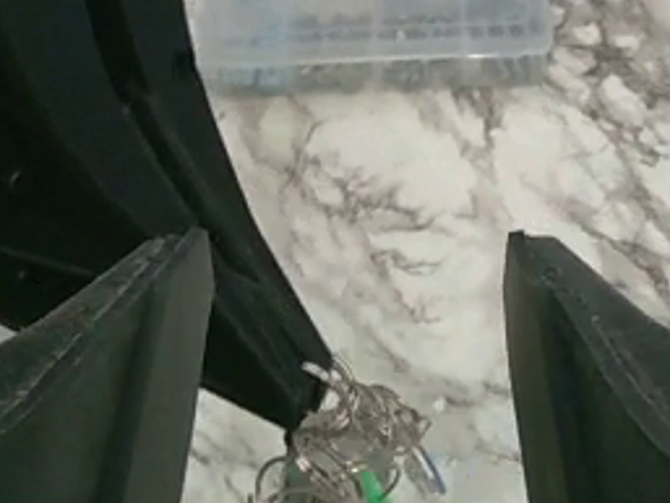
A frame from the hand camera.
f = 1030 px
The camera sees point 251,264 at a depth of 23.0 centimetres.
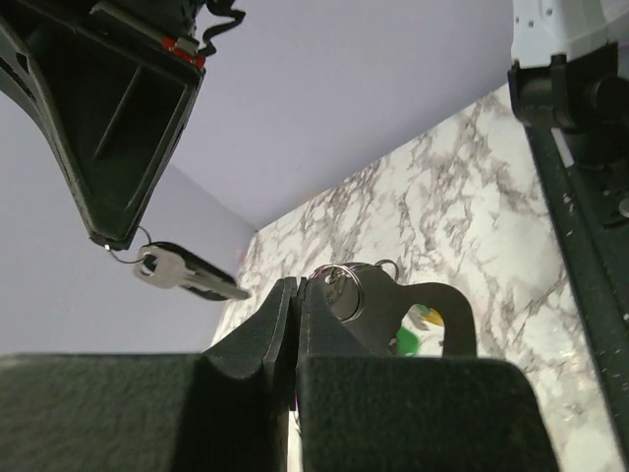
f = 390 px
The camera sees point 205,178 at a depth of 98.6 centimetres.
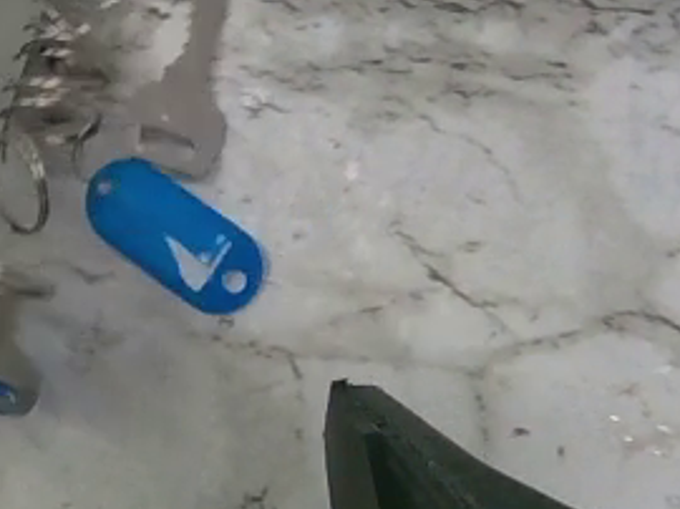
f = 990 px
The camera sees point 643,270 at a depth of 21.9 centimetres.
